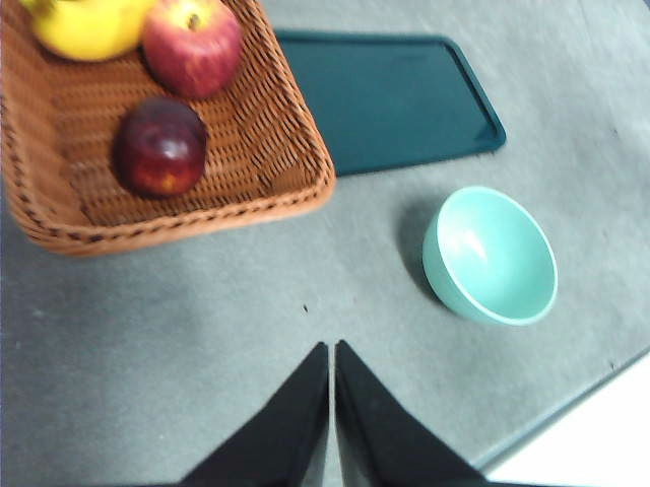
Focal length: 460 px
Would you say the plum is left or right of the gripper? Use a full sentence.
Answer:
Relative to my fingers, the plum is on my left.
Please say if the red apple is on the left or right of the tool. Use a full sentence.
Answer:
The red apple lies to the gripper's left.
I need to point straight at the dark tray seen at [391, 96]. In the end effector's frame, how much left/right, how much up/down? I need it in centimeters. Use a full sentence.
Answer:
The alignment correction needed for the dark tray seen at [391, 96] in gripper coordinates is 6.0 cm right and 4.7 cm up.
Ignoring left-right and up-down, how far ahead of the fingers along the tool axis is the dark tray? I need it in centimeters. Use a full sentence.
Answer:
The remaining forward travel before the fingers are even with the dark tray is 40.0 cm.
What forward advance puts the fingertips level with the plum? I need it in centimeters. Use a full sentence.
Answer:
The forward distance from the fingertips along the tool axis to the plum is 17.9 cm.
